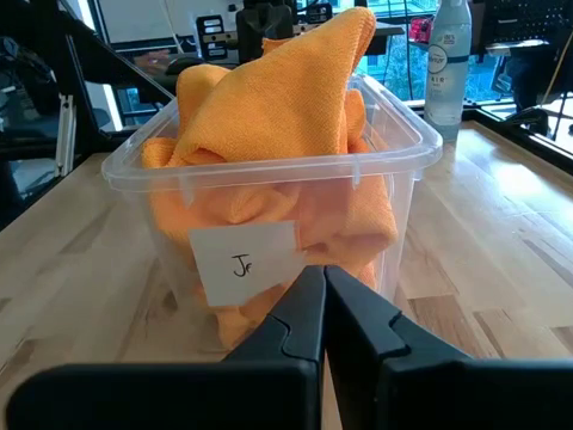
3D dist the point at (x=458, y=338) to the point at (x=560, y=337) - 6.9 centimetres
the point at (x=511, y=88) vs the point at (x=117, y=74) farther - The point at (x=511, y=88)
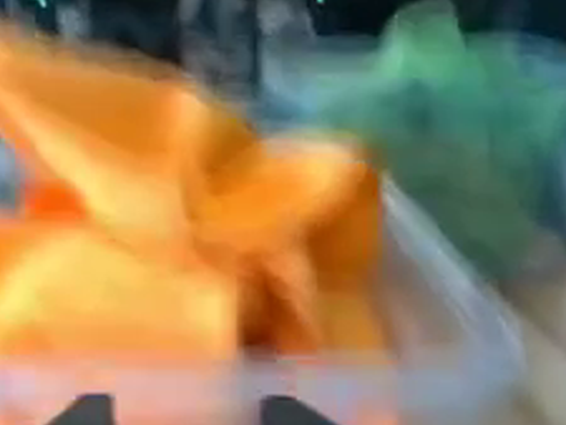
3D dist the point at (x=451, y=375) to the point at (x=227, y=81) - 42.9 centimetres
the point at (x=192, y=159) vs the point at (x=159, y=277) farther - The point at (x=192, y=159)
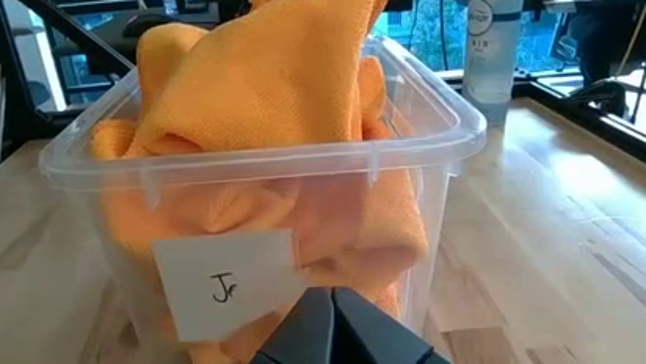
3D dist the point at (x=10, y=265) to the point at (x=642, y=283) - 48.1 centimetres
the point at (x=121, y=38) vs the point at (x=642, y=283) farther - The point at (x=121, y=38)
